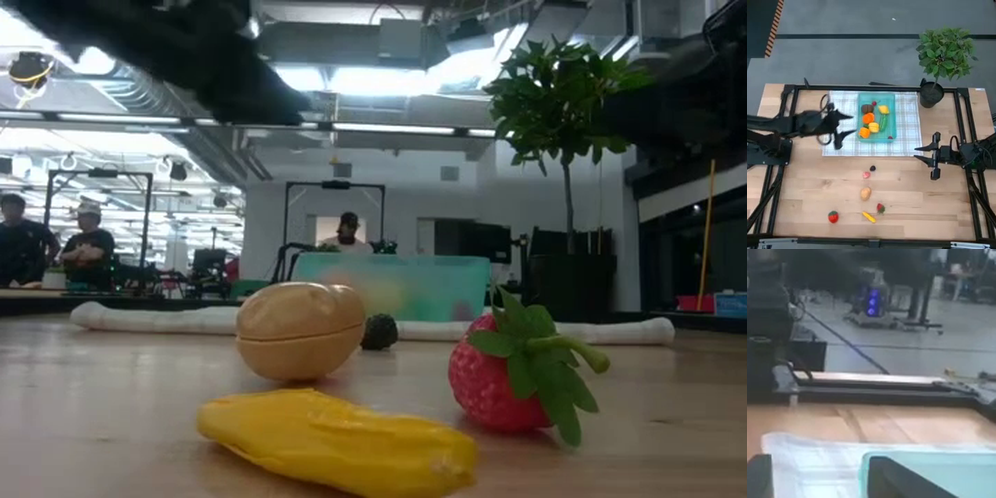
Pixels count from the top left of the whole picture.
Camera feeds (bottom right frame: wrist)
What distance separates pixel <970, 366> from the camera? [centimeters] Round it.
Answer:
I'd estimate 442 centimeters.
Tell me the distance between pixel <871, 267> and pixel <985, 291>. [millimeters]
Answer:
Around 5128 millimeters, point to point.
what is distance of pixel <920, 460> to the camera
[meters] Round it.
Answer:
0.40 meters, roughly.
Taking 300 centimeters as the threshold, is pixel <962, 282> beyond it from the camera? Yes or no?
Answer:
Yes
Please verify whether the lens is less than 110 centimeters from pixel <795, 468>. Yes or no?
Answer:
Yes
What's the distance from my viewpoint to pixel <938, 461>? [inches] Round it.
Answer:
Estimated at 16 inches.
